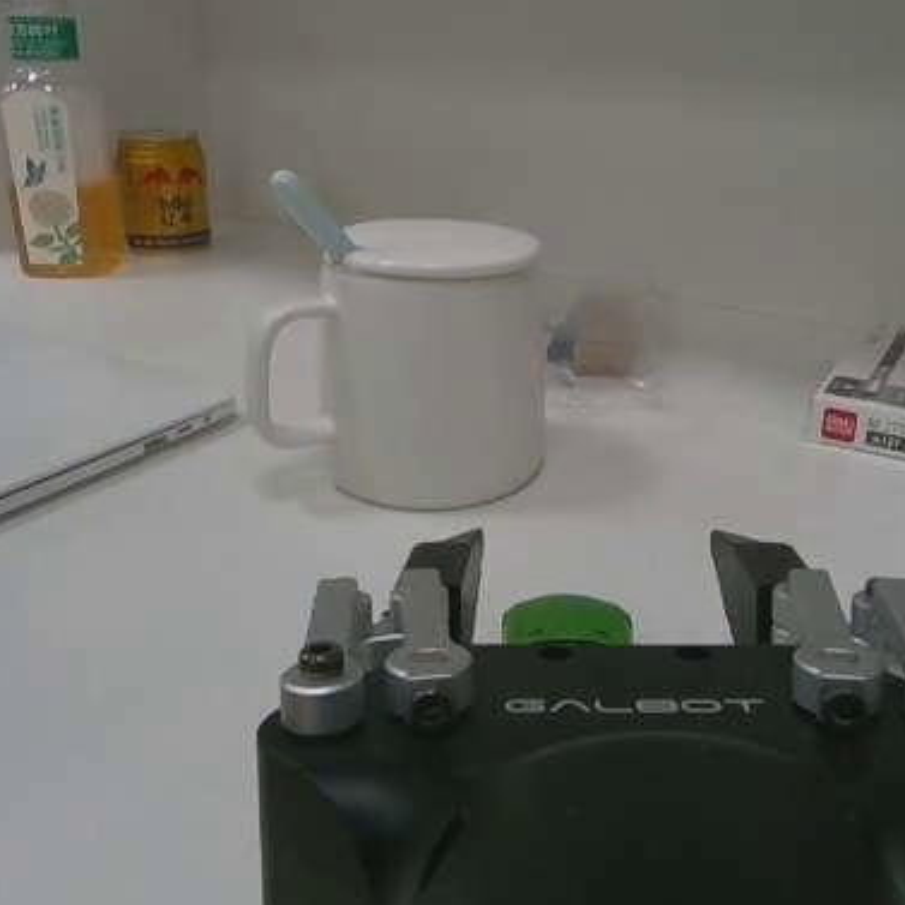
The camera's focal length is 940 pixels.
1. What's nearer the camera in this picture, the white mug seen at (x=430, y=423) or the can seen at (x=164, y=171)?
white mug
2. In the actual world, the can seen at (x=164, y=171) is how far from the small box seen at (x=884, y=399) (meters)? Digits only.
0.545
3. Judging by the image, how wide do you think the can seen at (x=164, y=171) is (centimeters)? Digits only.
5.8
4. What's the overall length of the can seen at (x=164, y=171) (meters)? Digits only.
0.088
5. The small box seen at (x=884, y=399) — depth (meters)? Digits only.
0.418
